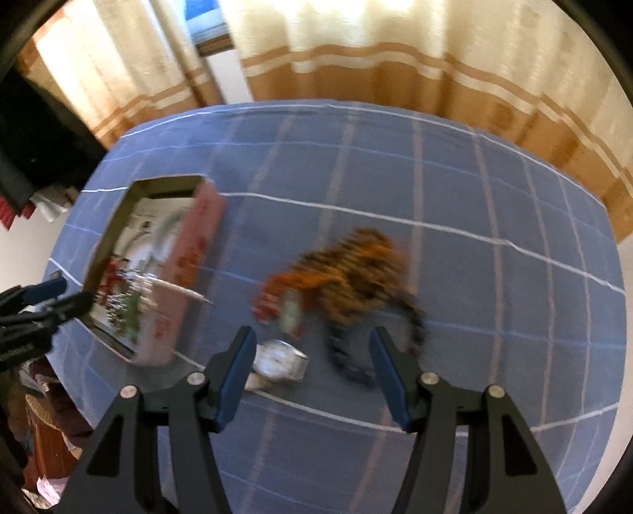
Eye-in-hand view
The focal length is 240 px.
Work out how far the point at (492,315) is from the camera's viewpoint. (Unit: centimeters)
It's about 17.0 cm away.

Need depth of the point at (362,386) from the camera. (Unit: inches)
6.7 in or so.

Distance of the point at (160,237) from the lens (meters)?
Roughly 0.251 m.

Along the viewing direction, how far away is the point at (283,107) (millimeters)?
Somewhere near 310 mm.

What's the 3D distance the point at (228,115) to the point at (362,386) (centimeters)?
They're about 42.3 cm apart.

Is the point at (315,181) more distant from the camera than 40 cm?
no

